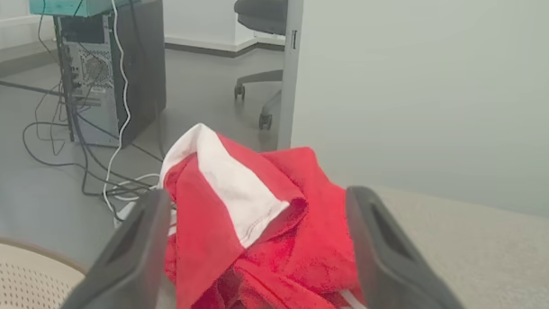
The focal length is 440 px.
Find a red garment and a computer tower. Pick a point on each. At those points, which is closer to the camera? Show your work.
Red garment: at (260, 249), depth ≈ 30.0 cm
Computer tower: at (96, 52), depth ≈ 141.8 cm
Compare the depths: 30.0 < 141.8
Answer: red garment
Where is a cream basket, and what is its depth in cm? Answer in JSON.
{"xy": [24, 277], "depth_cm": 80.2}
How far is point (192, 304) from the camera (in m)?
0.303
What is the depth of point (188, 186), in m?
0.379
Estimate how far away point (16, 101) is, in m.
2.065
